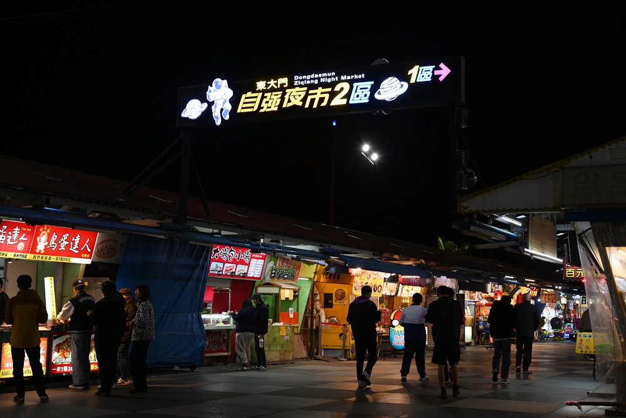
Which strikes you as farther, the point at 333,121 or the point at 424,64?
the point at 333,121

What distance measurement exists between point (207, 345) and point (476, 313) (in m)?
20.7

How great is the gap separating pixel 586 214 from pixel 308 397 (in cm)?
546

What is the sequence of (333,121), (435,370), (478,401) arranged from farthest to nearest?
(333,121) > (435,370) > (478,401)

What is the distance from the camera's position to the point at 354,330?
1327 cm

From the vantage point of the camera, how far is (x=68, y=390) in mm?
11914

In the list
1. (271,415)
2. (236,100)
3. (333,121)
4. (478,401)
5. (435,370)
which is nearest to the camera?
(271,415)

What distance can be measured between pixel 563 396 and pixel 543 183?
14.6ft

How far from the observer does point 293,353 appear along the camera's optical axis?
19062mm

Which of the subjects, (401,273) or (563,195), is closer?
(563,195)

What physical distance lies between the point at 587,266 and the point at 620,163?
5.58 ft

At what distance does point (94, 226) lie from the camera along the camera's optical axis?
1112cm

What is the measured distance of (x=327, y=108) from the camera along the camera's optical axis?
12727 millimetres

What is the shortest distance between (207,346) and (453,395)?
23.5 ft

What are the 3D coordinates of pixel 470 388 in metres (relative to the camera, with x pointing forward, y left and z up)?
(12.95, -3.16, -3.61)

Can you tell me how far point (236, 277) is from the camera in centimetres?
1783

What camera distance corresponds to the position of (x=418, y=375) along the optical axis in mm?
15812

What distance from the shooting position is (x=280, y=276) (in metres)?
19.3

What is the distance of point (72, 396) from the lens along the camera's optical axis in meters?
11.1

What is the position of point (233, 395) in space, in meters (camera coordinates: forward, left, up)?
(11.34, 1.39, -3.28)

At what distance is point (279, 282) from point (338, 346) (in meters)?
3.53

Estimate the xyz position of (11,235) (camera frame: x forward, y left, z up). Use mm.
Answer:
(12227, 5716, -510)

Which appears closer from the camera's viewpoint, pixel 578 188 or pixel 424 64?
pixel 578 188
